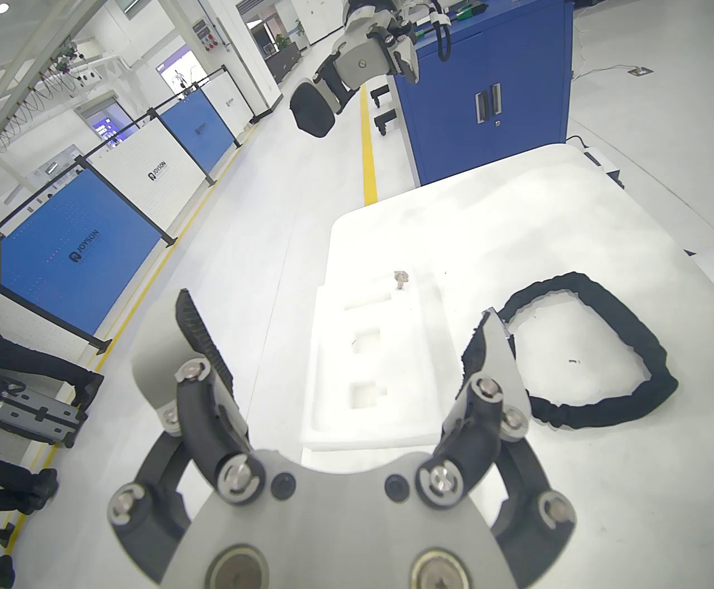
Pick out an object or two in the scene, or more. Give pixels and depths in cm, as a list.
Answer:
- lock [608,357]: 31.3 cm
- blue cabinet [491,83]: 93.2 cm

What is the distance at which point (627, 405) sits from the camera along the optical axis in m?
0.265

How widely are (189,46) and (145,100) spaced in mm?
1280

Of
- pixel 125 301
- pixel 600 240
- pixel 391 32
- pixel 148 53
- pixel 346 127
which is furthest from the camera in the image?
pixel 148 53

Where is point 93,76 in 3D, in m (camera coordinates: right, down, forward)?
(-4.420, -3.971, 4.226)

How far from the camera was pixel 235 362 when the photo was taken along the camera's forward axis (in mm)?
1543

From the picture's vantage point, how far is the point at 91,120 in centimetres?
432.0

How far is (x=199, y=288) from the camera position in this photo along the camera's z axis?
87.99 inches

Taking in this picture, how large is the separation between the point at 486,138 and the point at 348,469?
1.297 meters

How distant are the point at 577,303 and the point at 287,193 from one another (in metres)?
2.650

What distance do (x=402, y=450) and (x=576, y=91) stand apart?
2714 millimetres

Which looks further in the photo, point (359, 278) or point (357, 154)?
point (357, 154)

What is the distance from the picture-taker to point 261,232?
236.6 cm

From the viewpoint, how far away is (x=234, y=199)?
10.519ft

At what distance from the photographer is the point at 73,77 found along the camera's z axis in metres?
4.017

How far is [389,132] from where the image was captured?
2.474 m

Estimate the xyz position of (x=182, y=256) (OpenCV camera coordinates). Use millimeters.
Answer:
(-1700, -452, 2811)

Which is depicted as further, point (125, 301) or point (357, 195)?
point (125, 301)
